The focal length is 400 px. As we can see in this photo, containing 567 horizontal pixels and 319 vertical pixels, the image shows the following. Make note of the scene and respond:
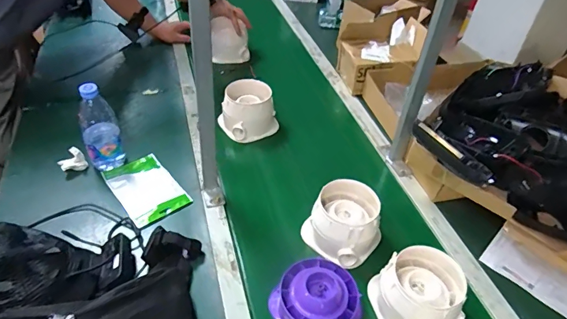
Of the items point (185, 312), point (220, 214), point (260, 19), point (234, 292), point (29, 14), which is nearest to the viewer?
point (185, 312)

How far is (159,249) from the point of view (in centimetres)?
68.9

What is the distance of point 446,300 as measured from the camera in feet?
2.057

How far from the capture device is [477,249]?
77.7 cm

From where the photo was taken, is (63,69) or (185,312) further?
(63,69)

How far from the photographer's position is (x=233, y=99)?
97.6 cm

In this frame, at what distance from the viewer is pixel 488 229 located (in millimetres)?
802

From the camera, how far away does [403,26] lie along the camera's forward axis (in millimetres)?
1143

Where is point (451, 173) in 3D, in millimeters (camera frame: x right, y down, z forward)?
(322, 26, 769)

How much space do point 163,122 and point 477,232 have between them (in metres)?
0.753

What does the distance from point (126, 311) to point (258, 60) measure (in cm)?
89.0

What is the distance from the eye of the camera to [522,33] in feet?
7.796

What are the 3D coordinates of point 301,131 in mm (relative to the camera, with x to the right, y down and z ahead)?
(48, -74, 1065)

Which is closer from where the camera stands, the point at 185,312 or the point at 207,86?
the point at 185,312

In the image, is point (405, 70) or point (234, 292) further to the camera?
point (405, 70)

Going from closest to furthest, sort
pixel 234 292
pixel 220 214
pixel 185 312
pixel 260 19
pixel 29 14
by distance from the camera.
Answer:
1. pixel 185 312
2. pixel 234 292
3. pixel 220 214
4. pixel 29 14
5. pixel 260 19

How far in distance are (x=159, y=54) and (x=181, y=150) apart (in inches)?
19.22

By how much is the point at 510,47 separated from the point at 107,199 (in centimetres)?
251.4

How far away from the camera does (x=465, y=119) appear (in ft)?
2.741

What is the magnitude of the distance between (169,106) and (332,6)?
0.756 metres

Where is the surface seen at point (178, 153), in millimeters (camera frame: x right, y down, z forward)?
(-240, -14, 913)

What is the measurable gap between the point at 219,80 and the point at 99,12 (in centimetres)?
58.3

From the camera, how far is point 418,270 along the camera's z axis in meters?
0.671
